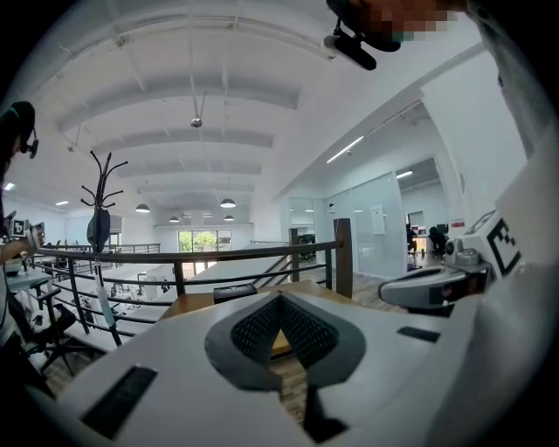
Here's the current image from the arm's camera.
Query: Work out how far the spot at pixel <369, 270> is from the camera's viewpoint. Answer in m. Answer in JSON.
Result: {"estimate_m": 2.94}
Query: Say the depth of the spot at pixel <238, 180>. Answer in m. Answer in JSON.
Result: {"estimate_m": 5.33}
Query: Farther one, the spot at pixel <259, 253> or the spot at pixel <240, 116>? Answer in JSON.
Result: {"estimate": "spot at pixel <240, 116>"}
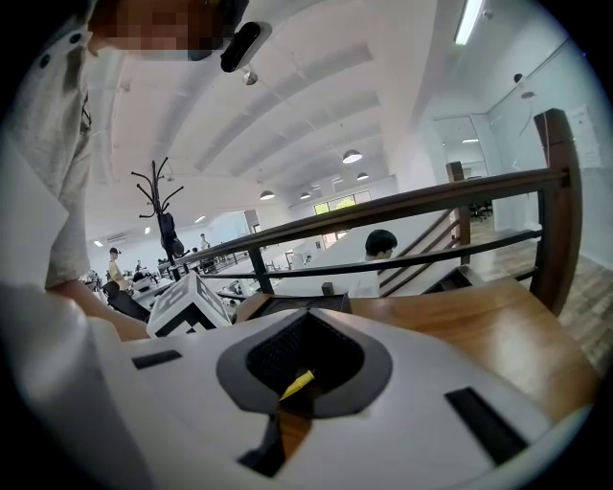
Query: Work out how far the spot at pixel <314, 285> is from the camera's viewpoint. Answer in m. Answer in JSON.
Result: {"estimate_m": 2.61}
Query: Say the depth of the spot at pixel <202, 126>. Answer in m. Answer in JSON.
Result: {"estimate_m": 2.38}
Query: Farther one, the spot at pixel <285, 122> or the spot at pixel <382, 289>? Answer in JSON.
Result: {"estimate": "spot at pixel <285, 122>"}
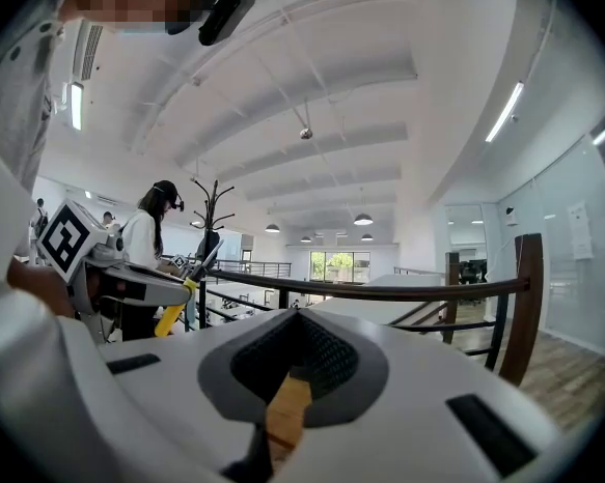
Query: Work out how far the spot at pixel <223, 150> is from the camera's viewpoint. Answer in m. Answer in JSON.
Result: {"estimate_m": 3.43}
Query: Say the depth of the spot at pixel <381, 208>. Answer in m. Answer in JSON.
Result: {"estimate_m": 5.91}
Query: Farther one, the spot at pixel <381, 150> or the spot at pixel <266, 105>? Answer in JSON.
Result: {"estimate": "spot at pixel <381, 150>"}
